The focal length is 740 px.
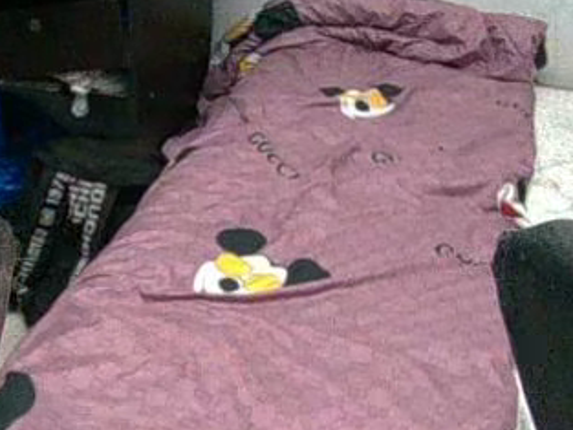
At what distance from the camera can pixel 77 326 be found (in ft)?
2.094

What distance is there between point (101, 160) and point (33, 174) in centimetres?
12.0

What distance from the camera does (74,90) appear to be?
3.712 feet

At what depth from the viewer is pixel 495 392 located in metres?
0.623

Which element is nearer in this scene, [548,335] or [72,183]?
[548,335]

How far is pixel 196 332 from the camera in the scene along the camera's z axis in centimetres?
64.7

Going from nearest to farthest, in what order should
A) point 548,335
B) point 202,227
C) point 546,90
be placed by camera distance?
1. point 548,335
2. point 202,227
3. point 546,90

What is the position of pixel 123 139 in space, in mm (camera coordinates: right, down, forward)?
(-258, -118, 1164)

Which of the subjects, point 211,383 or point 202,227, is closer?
point 211,383

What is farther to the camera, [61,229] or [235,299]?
[61,229]

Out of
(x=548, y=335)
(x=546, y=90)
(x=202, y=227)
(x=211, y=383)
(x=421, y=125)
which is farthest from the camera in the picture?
(x=546, y=90)

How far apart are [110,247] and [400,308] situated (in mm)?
300

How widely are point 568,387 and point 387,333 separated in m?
0.589

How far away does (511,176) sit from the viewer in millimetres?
941

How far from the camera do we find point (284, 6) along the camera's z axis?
1295 mm

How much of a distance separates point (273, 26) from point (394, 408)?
85.9cm

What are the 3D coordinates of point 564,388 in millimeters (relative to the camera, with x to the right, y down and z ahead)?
(32, 20, 91)

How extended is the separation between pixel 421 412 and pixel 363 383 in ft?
0.165

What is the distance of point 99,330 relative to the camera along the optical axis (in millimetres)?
636

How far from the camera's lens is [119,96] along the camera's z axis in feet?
3.697

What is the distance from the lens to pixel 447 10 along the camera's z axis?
1.243m

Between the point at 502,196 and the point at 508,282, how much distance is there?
0.816 meters

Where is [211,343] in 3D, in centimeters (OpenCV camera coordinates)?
(-6.5, 11.0, 63.7)
